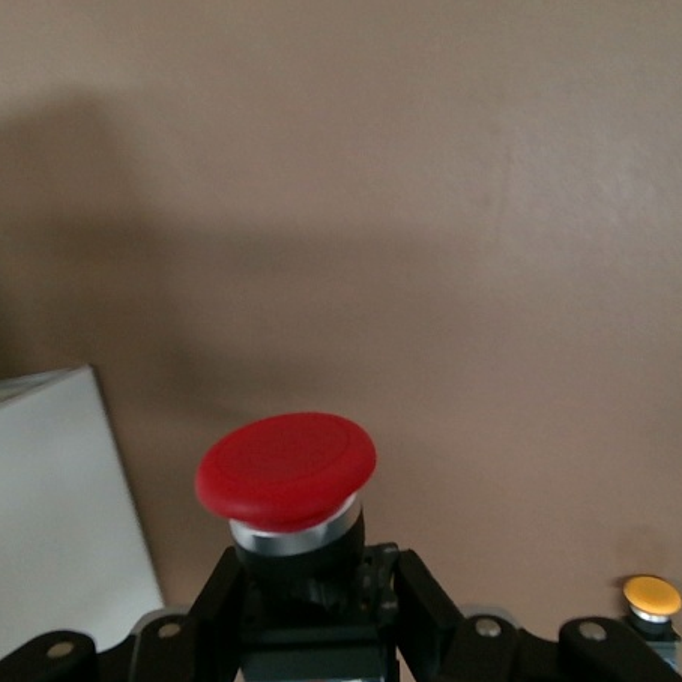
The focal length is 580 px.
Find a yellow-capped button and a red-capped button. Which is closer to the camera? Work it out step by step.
Yellow-capped button: at (652, 597), depth ≈ 43.4 cm
Red-capped button: at (278, 473), depth ≈ 11.7 cm
Depths: 11.7 < 43.4
Closer to the camera: red-capped button
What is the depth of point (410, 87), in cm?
38.7
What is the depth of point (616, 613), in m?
0.467
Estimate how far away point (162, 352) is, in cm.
45.7
